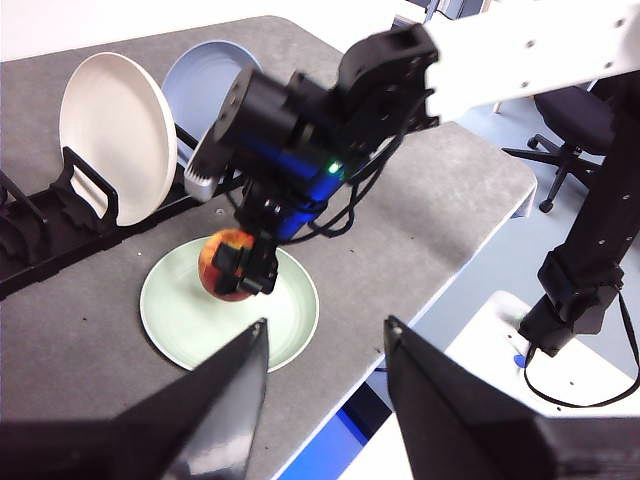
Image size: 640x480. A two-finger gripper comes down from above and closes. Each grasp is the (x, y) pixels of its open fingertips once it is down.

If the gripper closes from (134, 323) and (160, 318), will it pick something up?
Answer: Yes

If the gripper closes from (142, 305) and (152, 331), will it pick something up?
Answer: No

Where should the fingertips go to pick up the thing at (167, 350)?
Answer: [[130, 322], [163, 314]]

